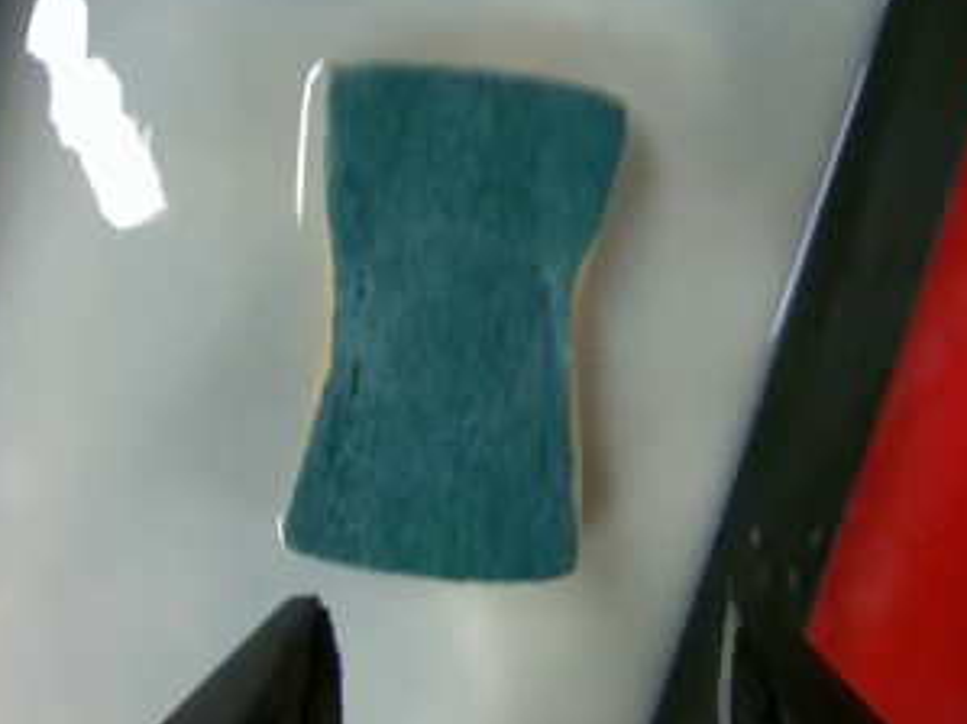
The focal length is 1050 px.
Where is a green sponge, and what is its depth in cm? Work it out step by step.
Position in the image: (477, 153)
Edges: (422, 572), (481, 71)
Span in the image = sqrt((481 - 422)^2 + (572 - 71)^2) = 504 px
Physical span ≈ 8.8 cm
Depth = focal length * physical span / span in the image = 1050 * 8.8 / 504 = 18.3 cm
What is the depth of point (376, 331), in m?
0.187
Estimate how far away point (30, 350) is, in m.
0.206
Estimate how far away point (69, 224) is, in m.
0.206
